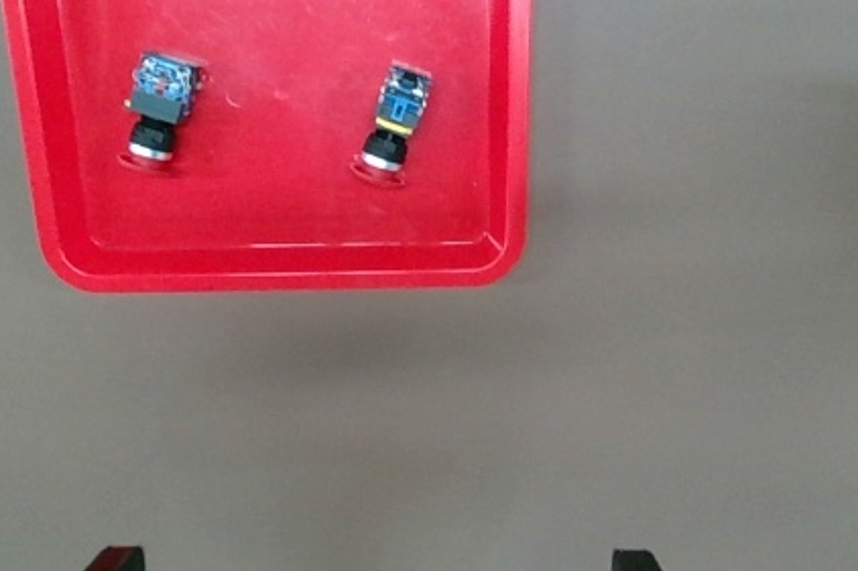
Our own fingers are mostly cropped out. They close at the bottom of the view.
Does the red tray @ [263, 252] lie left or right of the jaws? left
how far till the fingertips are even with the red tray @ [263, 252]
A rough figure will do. 40 cm
